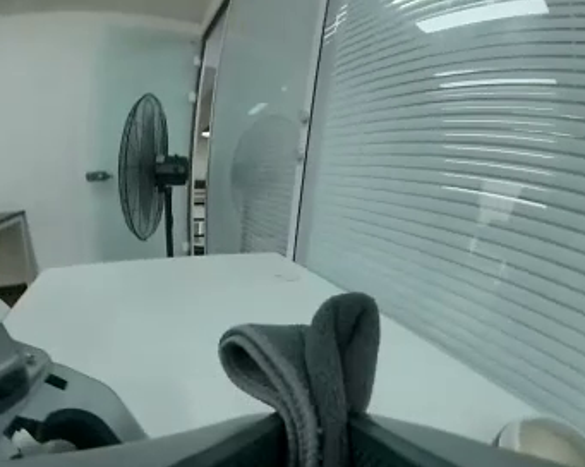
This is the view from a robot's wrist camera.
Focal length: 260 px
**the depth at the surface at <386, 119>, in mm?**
452 mm.

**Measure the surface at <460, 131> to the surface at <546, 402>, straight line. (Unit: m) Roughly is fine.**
0.39 m.

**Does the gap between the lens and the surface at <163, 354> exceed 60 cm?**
No.

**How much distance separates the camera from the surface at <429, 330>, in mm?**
355 mm.

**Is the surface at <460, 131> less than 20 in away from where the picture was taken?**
Yes.

